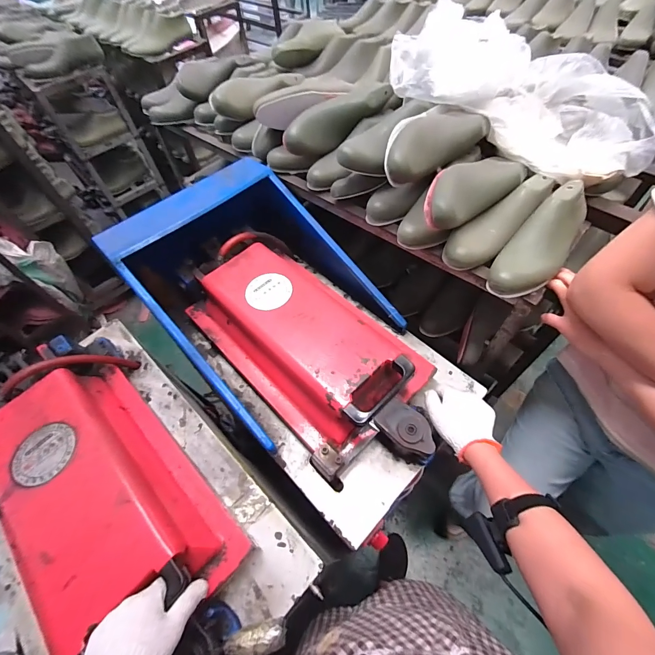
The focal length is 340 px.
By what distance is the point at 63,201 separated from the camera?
4.861 feet

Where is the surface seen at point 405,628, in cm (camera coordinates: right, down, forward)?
(10.3, 39.7, 45.0)

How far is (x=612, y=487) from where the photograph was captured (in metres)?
0.698

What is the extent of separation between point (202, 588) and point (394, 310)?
59.1cm

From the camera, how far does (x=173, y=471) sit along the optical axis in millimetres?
604

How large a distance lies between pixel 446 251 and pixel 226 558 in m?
0.622

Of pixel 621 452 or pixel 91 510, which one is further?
pixel 621 452

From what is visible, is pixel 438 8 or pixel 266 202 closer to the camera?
pixel 438 8

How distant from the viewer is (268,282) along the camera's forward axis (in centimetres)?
72.3

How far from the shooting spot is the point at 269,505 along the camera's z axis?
61.9 centimetres

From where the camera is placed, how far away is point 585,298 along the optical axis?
0.510 metres

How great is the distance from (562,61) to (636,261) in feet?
1.385

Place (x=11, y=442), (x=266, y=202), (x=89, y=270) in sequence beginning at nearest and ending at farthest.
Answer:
(x=11, y=442) → (x=266, y=202) → (x=89, y=270)

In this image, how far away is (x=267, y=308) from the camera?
68.9 cm

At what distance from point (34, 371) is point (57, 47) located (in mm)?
1267

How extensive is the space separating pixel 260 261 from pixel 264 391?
288mm

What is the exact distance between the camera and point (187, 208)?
2.509ft

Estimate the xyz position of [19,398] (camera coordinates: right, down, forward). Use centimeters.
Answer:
(-55.6, 12.9, 61.7)

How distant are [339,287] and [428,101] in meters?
0.429

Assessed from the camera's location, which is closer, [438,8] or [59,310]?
[438,8]

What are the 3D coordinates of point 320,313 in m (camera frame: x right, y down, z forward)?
(-0.014, -0.027, 0.667)

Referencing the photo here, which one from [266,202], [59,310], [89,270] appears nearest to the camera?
[266,202]

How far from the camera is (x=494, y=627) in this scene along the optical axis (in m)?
1.217
